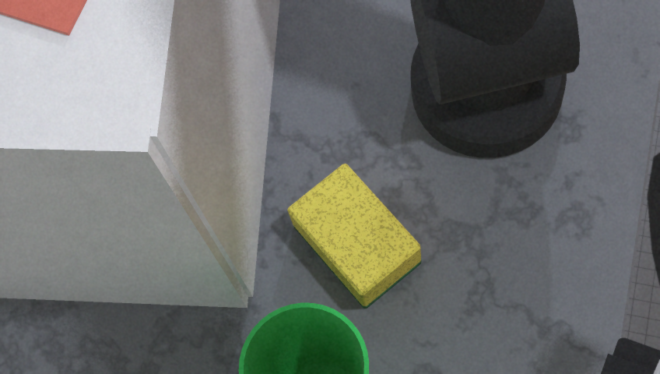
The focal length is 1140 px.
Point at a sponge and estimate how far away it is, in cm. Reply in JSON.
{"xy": [355, 235], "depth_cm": 80.3}
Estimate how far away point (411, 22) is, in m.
0.905
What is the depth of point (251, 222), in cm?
82.0
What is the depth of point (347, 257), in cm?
79.8
